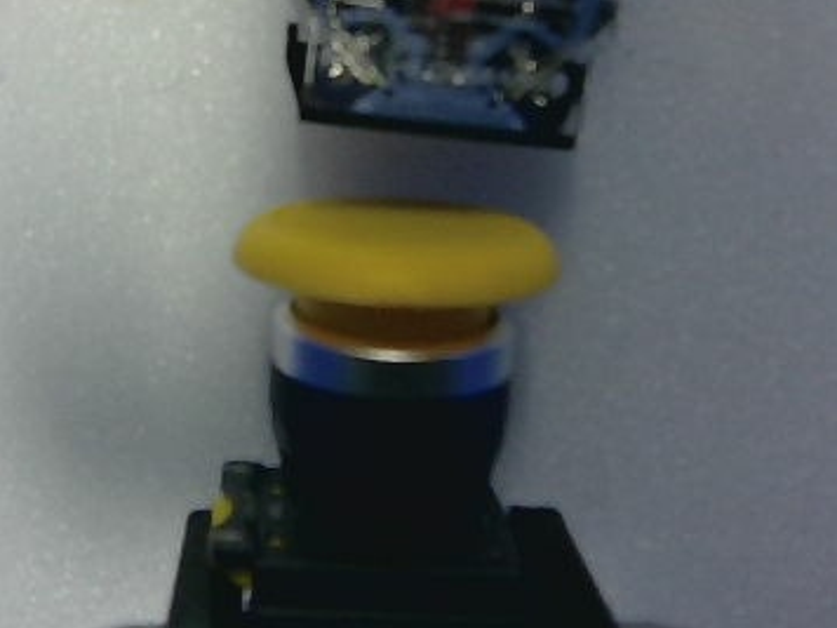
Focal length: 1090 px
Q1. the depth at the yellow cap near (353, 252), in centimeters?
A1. It's roughly 13.6 cm from the lens.

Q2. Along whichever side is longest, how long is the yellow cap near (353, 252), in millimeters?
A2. 42 mm end to end.

